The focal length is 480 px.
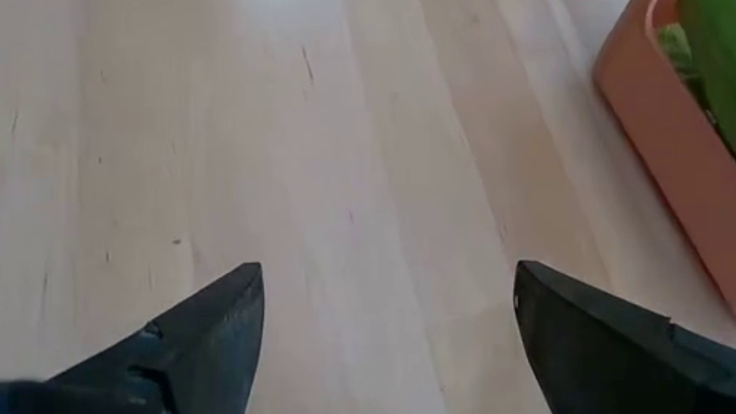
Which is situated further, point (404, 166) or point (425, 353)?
point (404, 166)

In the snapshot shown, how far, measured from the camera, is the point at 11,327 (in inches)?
6.98

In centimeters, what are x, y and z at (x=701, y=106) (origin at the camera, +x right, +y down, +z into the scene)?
(15.1, -4.6, 22.7)

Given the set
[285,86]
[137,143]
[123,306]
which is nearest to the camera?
[123,306]

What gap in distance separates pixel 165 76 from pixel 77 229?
0.09 m

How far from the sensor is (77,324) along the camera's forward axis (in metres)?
0.18

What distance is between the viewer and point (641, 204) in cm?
25.6

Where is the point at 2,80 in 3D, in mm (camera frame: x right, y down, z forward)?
(-175, -60, 220)

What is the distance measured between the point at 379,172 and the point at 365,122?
2.9 centimetres

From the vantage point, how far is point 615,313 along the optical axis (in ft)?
0.27

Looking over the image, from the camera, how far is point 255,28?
0.26 m

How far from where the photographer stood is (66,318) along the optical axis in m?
0.18

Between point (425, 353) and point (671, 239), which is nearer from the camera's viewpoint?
point (425, 353)

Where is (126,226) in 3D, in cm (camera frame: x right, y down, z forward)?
(-10.4, 0.8, 20.2)

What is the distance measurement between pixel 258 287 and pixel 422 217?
0.453 ft

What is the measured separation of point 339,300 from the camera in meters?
0.21

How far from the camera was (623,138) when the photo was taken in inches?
10.69

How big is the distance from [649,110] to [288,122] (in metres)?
0.18

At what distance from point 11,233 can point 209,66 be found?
0.12m

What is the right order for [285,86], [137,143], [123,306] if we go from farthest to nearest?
[285,86]
[137,143]
[123,306]

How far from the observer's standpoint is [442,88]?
0.26m

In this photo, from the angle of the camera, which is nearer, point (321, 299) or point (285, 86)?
point (321, 299)

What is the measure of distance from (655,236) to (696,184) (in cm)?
3.1
